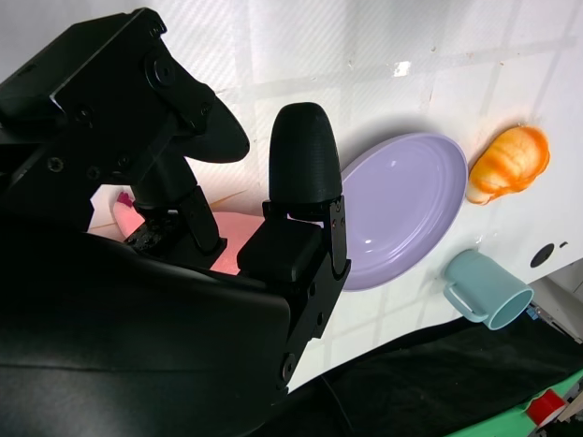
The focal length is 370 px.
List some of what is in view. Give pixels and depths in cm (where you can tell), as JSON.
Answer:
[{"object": "plate", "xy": [407, 204], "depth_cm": 42.0}, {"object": "pink doll", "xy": [230, 241]}]

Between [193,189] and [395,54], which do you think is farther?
[395,54]

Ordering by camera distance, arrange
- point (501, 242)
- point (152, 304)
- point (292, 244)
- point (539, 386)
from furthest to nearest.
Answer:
1. point (539, 386)
2. point (501, 242)
3. point (292, 244)
4. point (152, 304)

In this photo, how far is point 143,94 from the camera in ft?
0.265

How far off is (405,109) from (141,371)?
1.116 ft

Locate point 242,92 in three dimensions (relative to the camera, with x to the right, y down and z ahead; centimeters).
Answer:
(-3.6, -9.3, 27.3)

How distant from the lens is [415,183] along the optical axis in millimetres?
404

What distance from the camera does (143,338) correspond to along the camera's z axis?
61 millimetres

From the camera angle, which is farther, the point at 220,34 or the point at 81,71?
the point at 220,34

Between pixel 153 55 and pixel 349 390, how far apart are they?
0.878 meters

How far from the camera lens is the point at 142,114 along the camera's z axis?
0.081 meters

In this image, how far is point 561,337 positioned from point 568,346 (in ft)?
0.091

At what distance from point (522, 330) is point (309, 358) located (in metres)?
0.779

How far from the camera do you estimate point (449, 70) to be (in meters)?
0.343

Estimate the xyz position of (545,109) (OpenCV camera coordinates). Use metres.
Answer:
(0.306, -0.132, 0.437)

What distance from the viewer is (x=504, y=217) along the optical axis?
541mm

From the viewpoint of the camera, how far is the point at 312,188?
0.128 meters

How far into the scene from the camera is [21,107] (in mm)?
71
